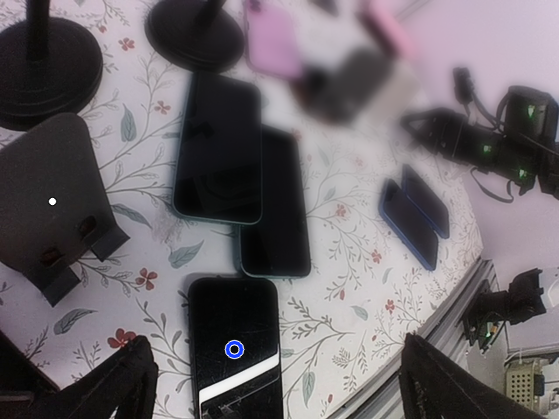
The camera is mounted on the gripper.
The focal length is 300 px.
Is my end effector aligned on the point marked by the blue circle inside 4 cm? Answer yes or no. No.
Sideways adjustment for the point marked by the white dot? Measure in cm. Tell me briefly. 10.8 cm to the left, more or less.
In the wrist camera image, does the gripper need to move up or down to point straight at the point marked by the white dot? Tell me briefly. Camera frame says up.
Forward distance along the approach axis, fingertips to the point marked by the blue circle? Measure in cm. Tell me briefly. Close to 6.9 cm.
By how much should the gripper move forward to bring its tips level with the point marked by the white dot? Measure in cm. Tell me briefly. About 4.2 cm along the axis.
